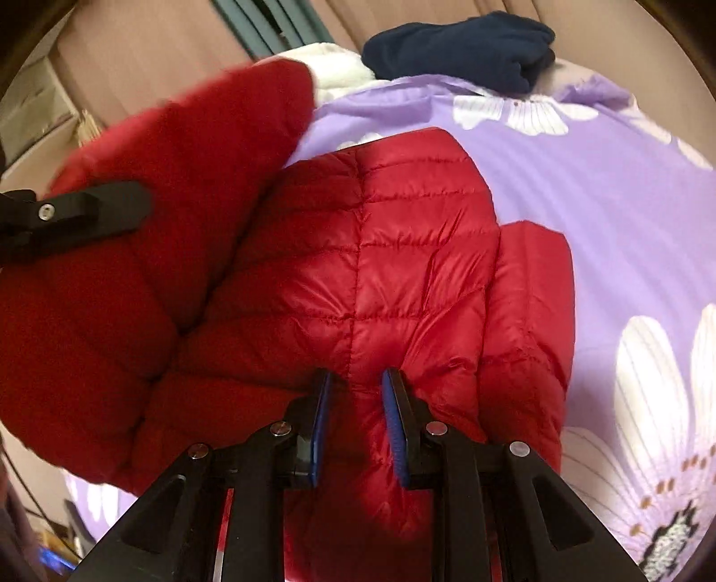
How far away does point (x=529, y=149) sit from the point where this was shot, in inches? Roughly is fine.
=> 8
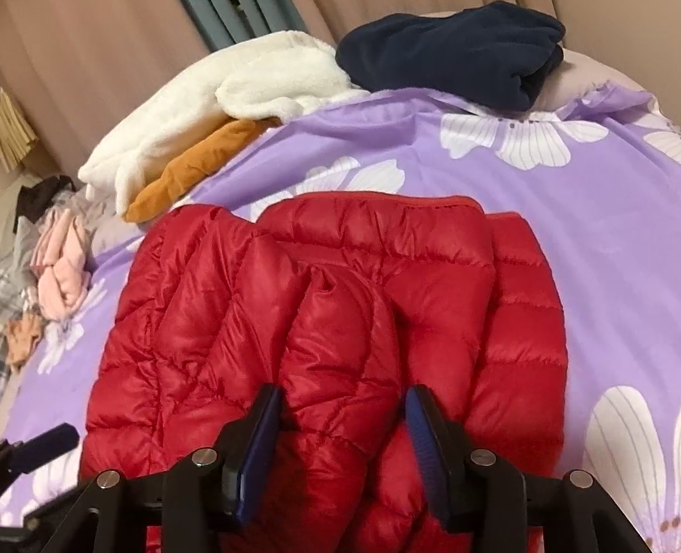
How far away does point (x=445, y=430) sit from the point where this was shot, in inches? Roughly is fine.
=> 3
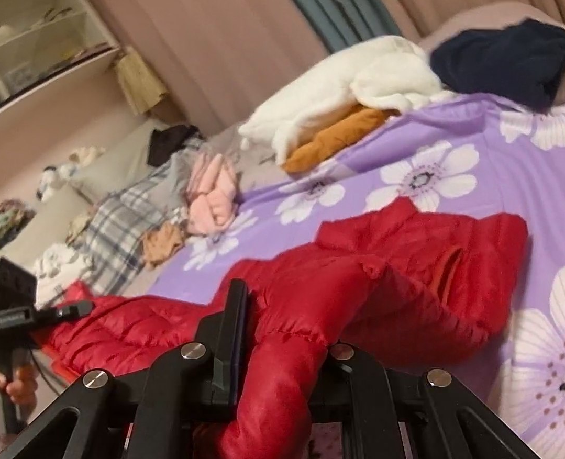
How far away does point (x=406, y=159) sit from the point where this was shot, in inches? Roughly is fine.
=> 26
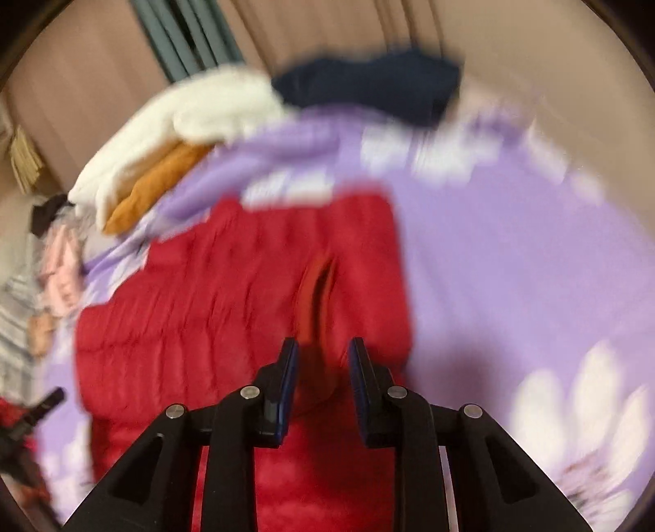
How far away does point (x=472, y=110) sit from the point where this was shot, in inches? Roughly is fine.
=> 12
